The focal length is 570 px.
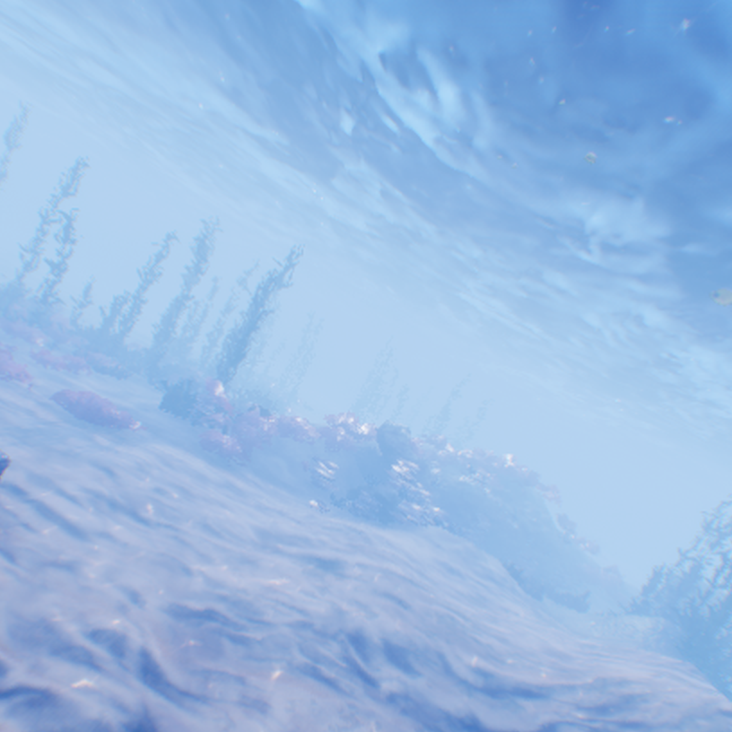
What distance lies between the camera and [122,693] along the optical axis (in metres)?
6.55

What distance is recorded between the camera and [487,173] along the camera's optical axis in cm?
1991

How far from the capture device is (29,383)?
16.9 meters

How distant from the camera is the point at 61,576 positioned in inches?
338

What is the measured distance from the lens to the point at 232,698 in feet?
23.6

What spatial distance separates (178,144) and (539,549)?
34.5 m

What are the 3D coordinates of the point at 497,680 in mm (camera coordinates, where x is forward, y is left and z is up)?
(10094, -2431, -5839)

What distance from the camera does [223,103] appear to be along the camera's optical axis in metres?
27.0

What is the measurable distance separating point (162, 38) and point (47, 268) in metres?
34.9

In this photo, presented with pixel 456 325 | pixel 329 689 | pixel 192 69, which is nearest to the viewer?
pixel 329 689

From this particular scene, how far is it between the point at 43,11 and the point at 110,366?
16929 mm

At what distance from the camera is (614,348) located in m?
33.4

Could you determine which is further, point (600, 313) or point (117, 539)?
point (600, 313)

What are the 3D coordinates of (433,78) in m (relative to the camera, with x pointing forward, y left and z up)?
(16.08, -1.73, 7.42)

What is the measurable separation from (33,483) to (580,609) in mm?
22114

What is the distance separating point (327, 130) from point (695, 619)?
22.2m

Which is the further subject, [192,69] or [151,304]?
[151,304]

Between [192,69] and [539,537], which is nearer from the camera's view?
[192,69]

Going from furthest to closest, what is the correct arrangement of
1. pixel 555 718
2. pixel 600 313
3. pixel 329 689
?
1. pixel 600 313
2. pixel 555 718
3. pixel 329 689

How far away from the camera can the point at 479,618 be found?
13384 millimetres

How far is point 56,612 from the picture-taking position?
7595mm

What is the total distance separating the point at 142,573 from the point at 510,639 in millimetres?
8311

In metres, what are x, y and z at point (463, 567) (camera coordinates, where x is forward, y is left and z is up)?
(17.99, -3.14, -6.57)
